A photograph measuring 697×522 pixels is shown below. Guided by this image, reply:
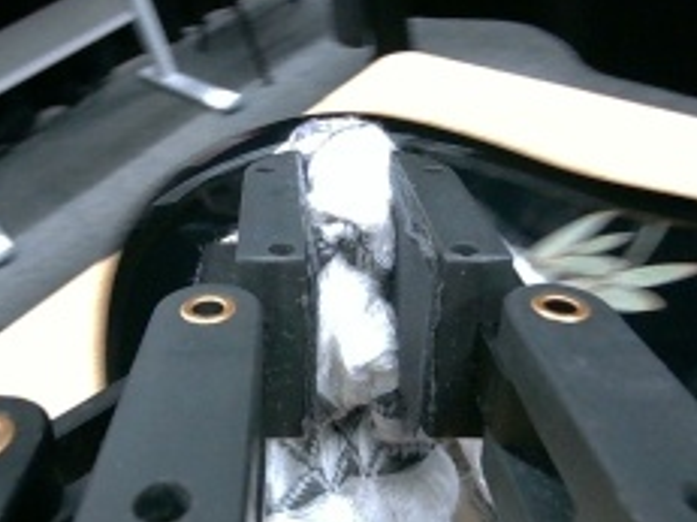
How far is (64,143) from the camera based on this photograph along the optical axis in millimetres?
1987

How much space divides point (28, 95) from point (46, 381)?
76.12 inches

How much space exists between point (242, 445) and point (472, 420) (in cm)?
4.2

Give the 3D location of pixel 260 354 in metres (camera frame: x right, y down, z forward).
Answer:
(-0.009, 0.010, 0.068)

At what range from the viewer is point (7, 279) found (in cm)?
155.8

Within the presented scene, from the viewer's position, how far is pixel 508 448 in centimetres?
7.9

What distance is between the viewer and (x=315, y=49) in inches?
83.65

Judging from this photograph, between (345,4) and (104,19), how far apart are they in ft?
2.520

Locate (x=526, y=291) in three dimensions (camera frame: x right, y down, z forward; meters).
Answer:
(0.021, 0.003, 0.080)

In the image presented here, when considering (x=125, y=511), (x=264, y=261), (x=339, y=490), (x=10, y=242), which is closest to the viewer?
(x=125, y=511)

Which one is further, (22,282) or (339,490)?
(22,282)

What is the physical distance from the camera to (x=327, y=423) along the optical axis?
0.103m

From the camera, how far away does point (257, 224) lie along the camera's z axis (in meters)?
0.088

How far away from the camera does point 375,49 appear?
1726 mm

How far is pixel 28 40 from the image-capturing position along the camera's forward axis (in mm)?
1773

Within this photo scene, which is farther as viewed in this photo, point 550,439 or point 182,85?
point 182,85

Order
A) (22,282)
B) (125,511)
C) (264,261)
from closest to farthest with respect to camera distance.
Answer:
(125,511) → (264,261) → (22,282)

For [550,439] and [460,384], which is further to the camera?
[460,384]

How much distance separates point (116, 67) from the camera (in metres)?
2.246

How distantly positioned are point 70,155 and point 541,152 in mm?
1764

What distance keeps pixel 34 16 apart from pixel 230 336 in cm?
205.3

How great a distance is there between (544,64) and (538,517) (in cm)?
166.8

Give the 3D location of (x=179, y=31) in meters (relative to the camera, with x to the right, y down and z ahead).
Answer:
(-0.611, -0.827, 2.281)
